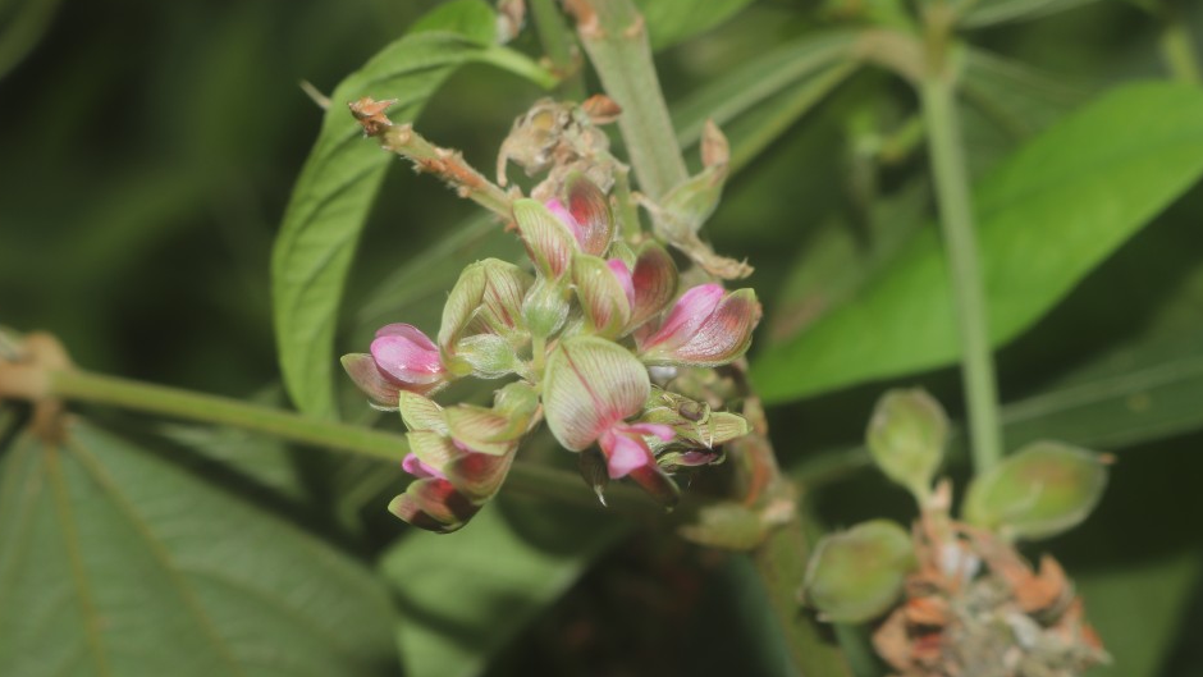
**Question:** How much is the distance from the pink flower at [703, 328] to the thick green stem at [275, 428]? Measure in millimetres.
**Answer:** 54 mm

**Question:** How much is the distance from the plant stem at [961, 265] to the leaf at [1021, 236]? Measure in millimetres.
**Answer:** 8 mm

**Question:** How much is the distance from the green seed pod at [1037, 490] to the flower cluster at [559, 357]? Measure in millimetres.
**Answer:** 63 mm

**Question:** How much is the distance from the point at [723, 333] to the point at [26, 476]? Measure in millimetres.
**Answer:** 120 mm

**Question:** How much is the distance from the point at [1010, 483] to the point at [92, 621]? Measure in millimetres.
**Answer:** 113 mm

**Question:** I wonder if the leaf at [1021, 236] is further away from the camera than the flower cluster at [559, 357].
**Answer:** yep

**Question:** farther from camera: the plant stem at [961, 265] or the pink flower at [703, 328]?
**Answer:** the plant stem

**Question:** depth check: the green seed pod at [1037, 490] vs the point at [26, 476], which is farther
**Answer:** the point at [26, 476]

